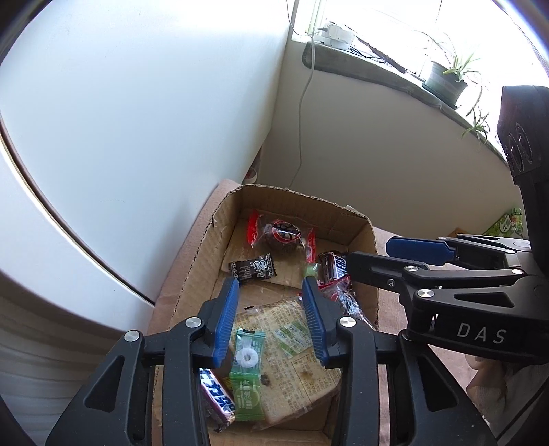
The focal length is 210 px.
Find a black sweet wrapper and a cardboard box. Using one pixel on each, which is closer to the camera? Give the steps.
Black sweet wrapper: pixel (253, 269), depth ≈ 22.6 cm
Cardboard box: pixel (202, 254), depth ≈ 18.5 cm
Depths: 18.5 < 22.6
Closer to the camera: cardboard box
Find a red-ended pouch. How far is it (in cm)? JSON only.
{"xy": [280, 236], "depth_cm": 23.1}
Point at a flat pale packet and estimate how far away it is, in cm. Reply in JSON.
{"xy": [302, 360], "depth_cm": 15.7}
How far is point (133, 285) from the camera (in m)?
0.156
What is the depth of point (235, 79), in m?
0.238
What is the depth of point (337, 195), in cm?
76.0
